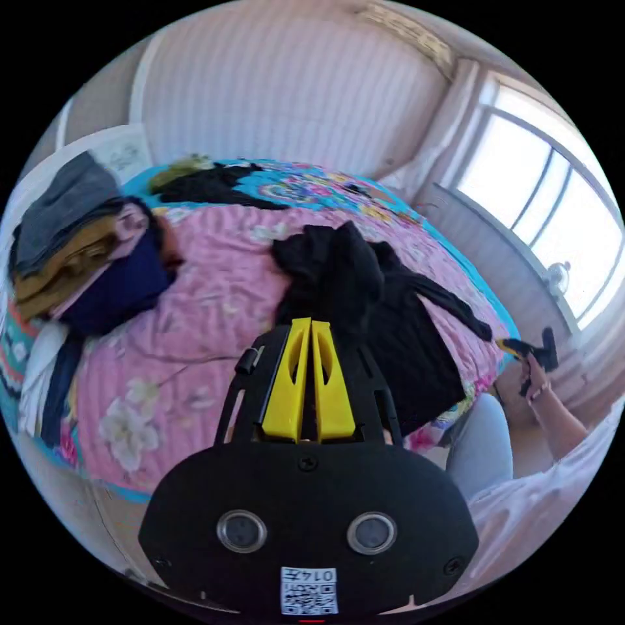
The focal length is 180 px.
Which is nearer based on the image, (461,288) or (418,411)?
(418,411)

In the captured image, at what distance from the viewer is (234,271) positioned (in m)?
0.573

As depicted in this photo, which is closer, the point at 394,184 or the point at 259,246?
the point at 259,246

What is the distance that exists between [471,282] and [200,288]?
179.9 cm

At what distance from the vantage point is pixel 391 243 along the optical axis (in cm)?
102.9

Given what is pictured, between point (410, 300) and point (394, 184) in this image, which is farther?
point (394, 184)

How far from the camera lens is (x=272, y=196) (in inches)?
41.16

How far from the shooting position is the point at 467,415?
0.550 m

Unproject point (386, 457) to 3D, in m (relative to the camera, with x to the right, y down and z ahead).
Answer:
(0.023, 0.045, 0.047)

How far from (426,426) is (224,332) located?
0.681m

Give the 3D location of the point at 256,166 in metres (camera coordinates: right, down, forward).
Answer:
(-0.569, -1.442, 1.320)

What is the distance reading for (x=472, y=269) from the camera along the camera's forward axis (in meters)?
1.324

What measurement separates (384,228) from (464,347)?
0.939 m

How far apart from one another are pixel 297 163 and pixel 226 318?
2487 mm

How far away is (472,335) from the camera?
0.748 m

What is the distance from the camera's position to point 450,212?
206.7 cm

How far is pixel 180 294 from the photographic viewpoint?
472mm

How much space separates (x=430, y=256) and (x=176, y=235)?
60.95 inches

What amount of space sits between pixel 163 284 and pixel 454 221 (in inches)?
130.54

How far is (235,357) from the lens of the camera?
1.387 feet

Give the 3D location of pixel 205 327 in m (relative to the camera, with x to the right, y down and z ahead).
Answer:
(-0.298, 0.024, 0.436)

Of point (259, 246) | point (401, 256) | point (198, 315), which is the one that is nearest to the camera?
point (198, 315)

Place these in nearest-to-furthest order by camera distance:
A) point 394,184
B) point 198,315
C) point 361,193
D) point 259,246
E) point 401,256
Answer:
1. point 198,315
2. point 259,246
3. point 401,256
4. point 361,193
5. point 394,184
